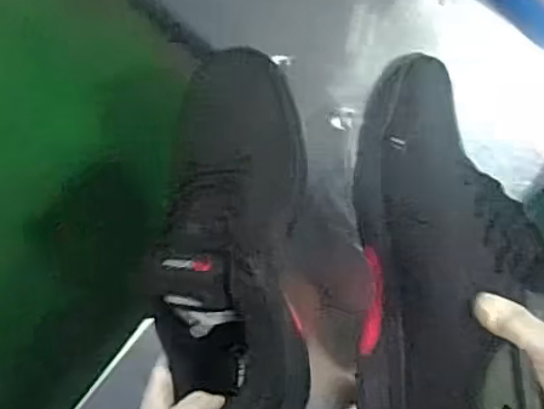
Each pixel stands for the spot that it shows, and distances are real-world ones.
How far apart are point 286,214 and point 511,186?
308 mm

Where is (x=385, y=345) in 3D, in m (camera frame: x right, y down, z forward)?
(0.089, 0.110, 0.519)

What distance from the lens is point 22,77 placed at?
80.8cm

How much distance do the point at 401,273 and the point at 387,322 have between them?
0.040 metres

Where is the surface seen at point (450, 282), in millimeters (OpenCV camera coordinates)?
(134, 58, 500)

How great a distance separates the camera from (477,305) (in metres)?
0.476

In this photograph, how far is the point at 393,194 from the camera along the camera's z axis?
52.6 cm

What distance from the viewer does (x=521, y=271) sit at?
0.483 metres

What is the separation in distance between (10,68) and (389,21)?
417 mm

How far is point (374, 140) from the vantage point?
533 millimetres

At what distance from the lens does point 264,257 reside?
53.5 centimetres

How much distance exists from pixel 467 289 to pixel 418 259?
0.044 metres

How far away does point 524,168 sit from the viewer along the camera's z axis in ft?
2.443

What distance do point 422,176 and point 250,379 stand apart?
0.659 ft

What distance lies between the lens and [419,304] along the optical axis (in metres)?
0.510

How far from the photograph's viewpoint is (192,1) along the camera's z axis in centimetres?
85.7

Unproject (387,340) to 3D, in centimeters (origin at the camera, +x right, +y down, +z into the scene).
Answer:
(9.0, 10.6, 51.9)

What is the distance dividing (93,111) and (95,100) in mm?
12
